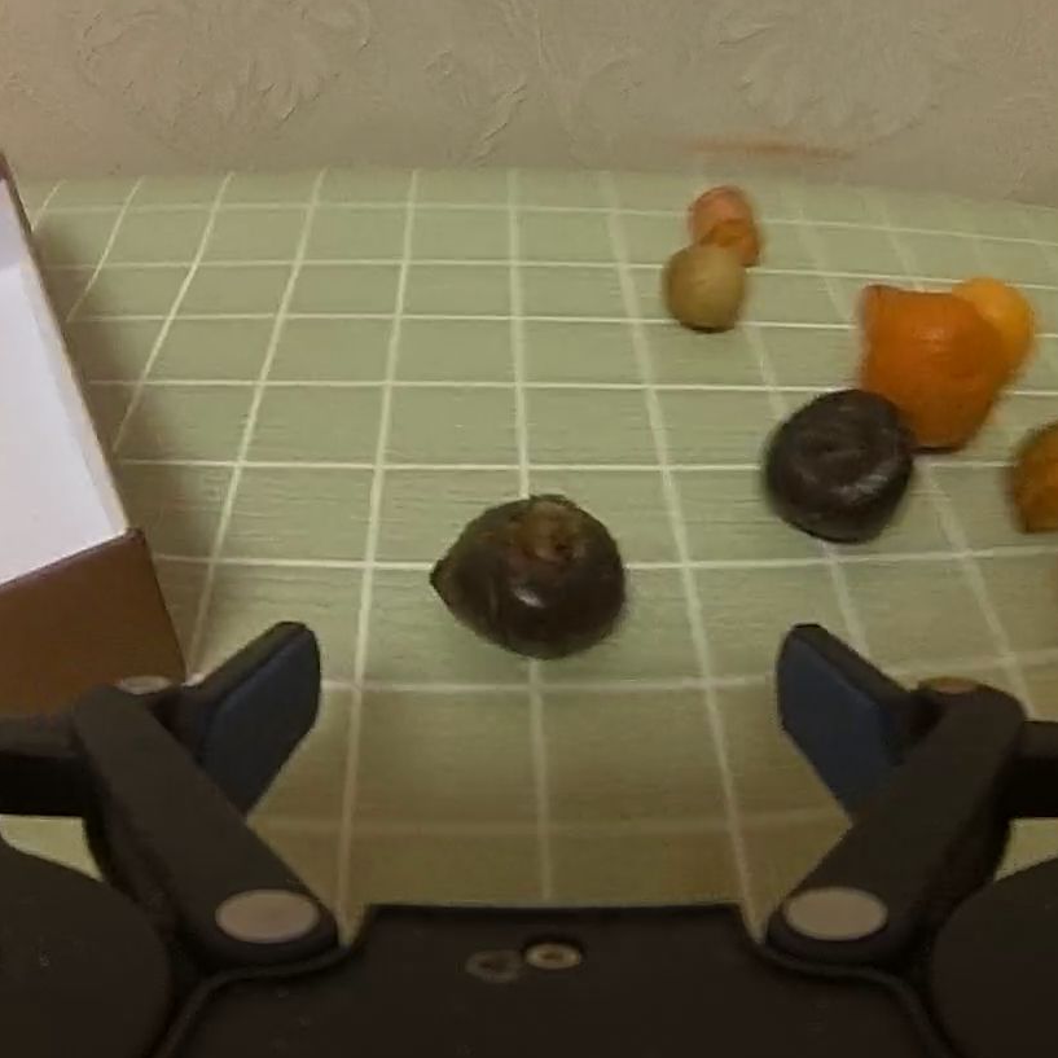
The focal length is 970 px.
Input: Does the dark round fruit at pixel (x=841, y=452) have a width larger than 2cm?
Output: Yes
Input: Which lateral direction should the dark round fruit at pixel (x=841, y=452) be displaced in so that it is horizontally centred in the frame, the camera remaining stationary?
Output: left
